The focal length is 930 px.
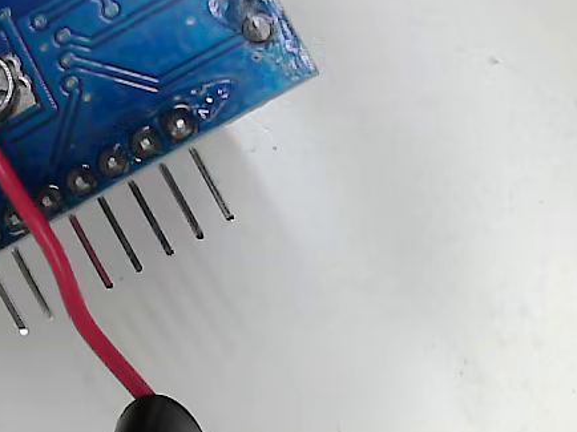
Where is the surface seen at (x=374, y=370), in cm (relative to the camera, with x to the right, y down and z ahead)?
(2.1, 3.7, 21.9)

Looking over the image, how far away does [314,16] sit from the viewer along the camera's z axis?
21.0 cm

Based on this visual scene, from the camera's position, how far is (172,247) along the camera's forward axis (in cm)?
21.3

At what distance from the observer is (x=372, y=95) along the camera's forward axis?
0.212 meters

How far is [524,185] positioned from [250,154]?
0.067 meters

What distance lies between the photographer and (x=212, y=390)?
216 mm

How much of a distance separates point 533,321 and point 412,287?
3.3 centimetres

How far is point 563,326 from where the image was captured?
221mm

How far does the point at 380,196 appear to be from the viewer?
8.46 inches

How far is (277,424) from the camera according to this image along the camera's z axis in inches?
8.59

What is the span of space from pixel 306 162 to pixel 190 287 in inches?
1.56

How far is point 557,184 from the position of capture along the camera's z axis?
8.55 inches

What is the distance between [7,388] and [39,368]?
1.0 centimetres

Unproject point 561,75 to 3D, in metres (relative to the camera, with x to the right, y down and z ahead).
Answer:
(0.068, -0.035, 0.215)

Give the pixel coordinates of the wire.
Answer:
[51, 258]
